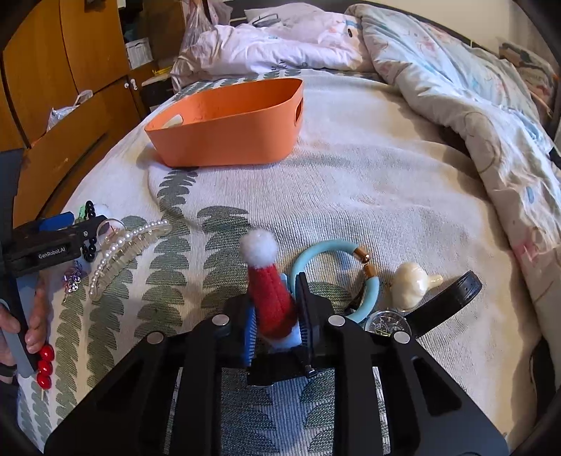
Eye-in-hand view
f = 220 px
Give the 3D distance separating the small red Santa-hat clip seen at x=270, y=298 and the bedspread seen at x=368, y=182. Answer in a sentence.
I'd say 0.170 meters.
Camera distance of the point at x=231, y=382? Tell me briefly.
Approximately 0.103 meters.
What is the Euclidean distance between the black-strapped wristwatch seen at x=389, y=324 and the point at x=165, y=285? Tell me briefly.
About 0.170 meters, straight-line.
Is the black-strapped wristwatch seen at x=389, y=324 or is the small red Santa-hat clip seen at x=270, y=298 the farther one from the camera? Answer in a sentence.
The black-strapped wristwatch is the farther one.
